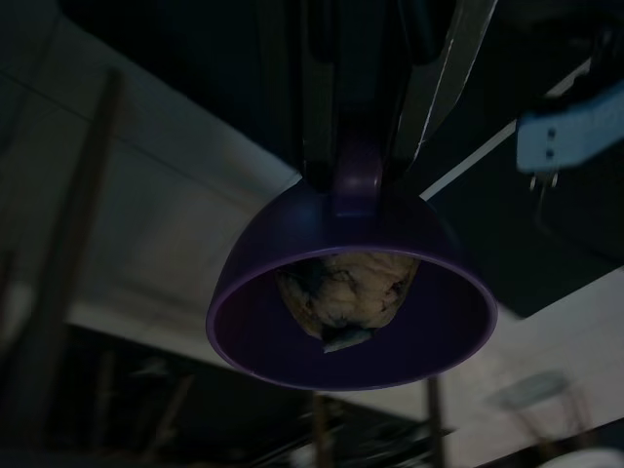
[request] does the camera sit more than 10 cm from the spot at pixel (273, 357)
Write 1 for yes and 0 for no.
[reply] 1
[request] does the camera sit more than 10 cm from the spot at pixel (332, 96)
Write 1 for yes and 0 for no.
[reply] 0
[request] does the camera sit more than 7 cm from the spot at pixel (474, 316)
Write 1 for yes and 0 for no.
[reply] 1
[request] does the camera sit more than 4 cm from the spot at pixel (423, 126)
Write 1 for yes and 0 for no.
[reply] 1
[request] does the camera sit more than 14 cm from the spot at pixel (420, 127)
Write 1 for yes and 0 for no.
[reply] 0
